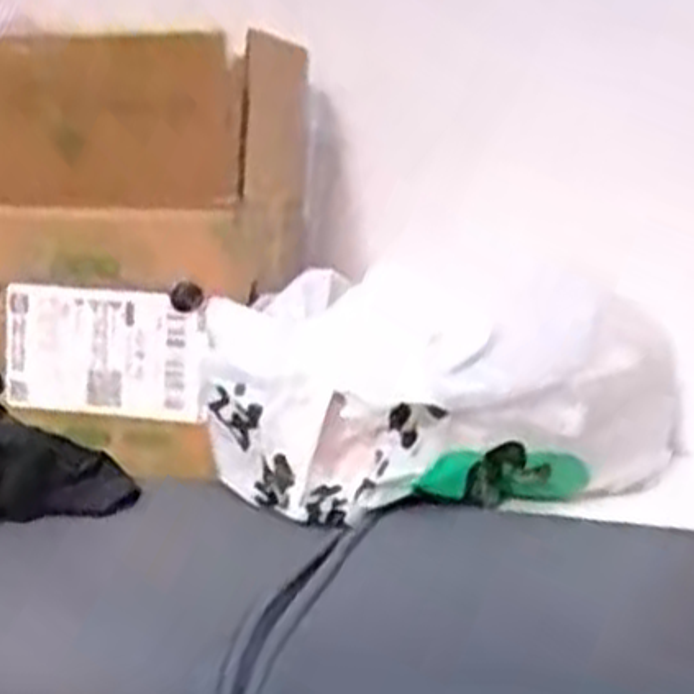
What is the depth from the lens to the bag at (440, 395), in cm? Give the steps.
Opposite edges: (202, 401), (677, 382)
Physical span across the line of sight ≈ 27.5 cm
Apparent span = √((677 - 202)² + (401 - 382)²) = 475 px
Focal length ≈ 1210 px
Distance from the camera = focal length · physical span / apparent span = 1210 · 27.5 / 475 = 70.1 cm
